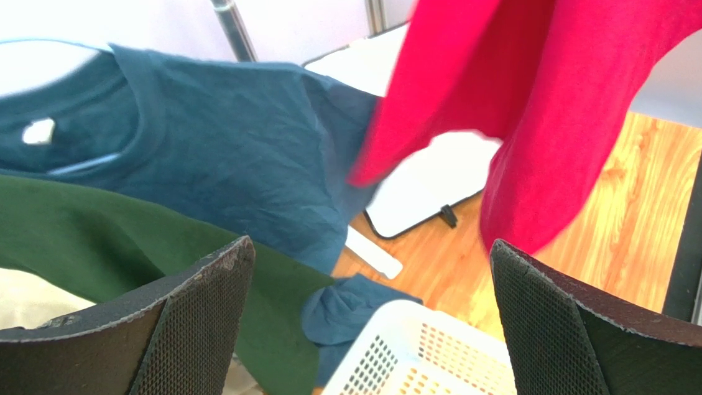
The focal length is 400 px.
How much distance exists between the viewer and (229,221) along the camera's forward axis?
38.6 centimetres

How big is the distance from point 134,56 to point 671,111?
83.6 centimetres

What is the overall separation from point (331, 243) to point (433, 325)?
0.493 feet

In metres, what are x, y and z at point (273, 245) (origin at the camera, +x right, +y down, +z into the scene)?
(-0.077, 0.048, 0.408)

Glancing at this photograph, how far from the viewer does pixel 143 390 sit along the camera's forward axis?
83 millimetres

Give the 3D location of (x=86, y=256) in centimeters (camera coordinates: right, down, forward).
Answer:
(-15.4, 3.5, 24.2)

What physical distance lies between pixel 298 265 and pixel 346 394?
16.9 cm

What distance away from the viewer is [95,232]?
237mm

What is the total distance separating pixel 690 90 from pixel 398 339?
678 millimetres

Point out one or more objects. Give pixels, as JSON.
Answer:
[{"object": "t-shirt", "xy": [549, 91]}]

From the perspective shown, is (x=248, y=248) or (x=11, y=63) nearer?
(x=248, y=248)

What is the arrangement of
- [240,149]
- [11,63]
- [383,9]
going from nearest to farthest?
[240,149]
[11,63]
[383,9]

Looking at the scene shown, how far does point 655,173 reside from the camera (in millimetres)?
622

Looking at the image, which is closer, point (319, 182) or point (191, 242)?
point (191, 242)

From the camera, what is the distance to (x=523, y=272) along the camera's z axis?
116mm

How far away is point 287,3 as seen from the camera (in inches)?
28.72

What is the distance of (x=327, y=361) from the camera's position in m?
0.529

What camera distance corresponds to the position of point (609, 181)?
63.0cm
